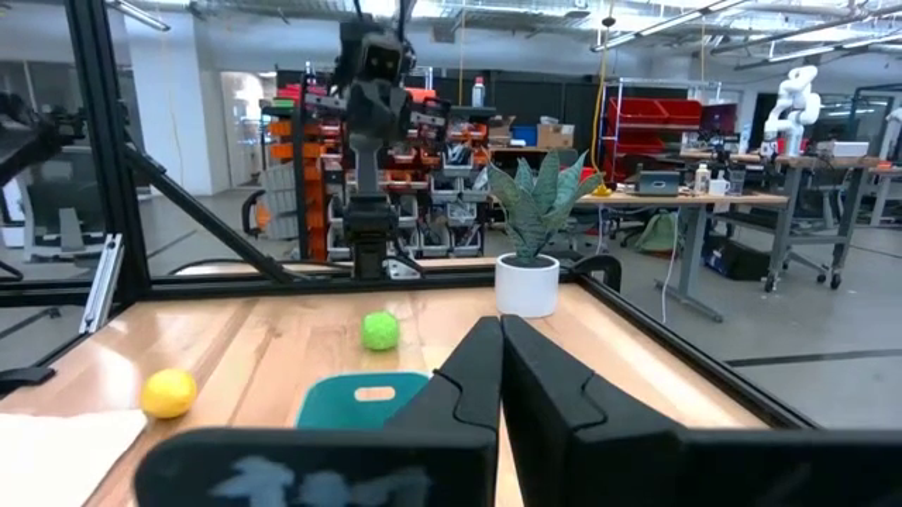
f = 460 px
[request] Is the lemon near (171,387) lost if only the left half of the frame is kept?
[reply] No
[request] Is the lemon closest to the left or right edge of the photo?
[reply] Left
